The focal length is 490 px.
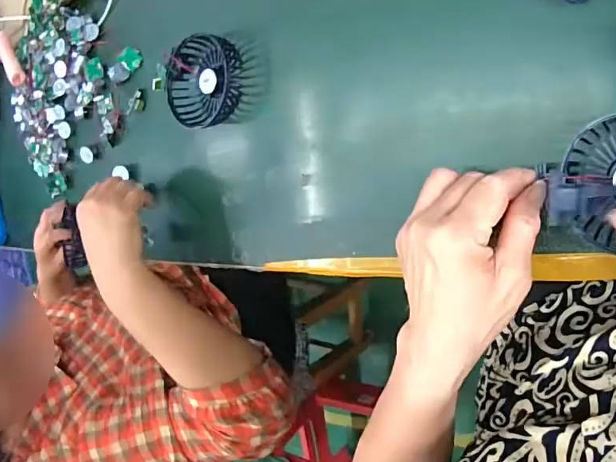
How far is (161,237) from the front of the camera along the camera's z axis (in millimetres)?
532

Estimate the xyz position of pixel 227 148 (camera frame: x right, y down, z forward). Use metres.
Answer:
(-0.080, -0.078, 0.469)

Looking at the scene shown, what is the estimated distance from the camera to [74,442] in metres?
0.521

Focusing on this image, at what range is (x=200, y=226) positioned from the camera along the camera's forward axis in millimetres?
505

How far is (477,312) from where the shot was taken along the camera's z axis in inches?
10.26

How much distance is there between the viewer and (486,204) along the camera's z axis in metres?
0.258

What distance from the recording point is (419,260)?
10.91 inches

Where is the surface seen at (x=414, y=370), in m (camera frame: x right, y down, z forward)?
(0.065, 0.089, 0.296)

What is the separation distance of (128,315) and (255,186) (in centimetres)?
17.9

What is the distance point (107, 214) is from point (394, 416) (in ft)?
1.038

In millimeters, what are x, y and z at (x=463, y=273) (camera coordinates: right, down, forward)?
(84, 23, 257)

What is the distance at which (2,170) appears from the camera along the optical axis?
86.3 centimetres

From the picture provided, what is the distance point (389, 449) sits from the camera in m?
0.335

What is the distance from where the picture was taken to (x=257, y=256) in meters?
0.472

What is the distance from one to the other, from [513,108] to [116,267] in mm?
376
